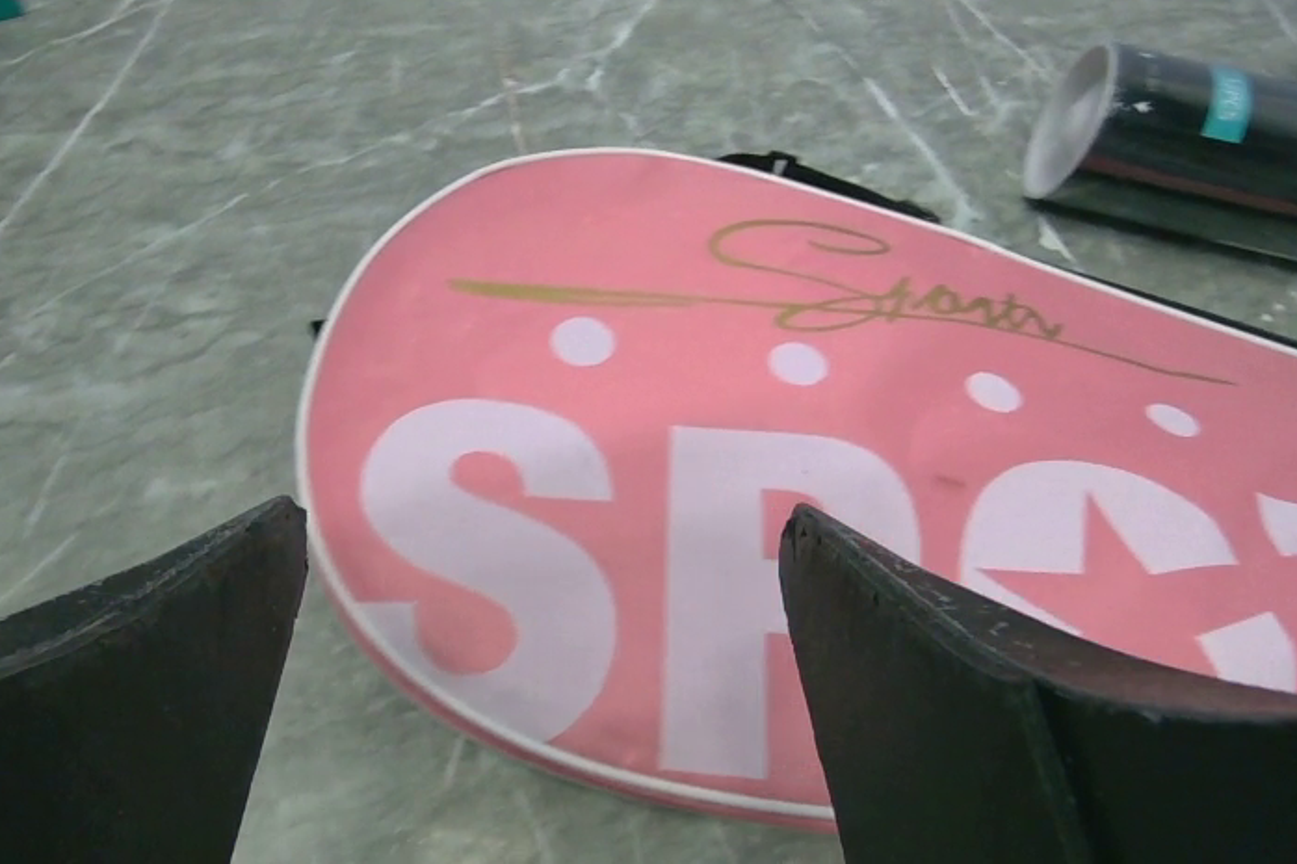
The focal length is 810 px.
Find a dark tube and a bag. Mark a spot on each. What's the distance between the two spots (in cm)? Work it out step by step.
Dark tube: at (1182, 147), depth ≈ 31.2 cm
Bag: at (656, 344), depth ≈ 26.7 cm
Gap in the image plane ≈ 22.7 cm
Depth gap = 31.2 − 26.7 = 4.5 cm
Total distance = √(gap in the image plane² + depth gap²) = √(22.7² + 4.5²) = 23.1 cm
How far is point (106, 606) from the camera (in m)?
0.09
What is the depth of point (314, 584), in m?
0.25
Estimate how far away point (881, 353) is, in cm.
27.1
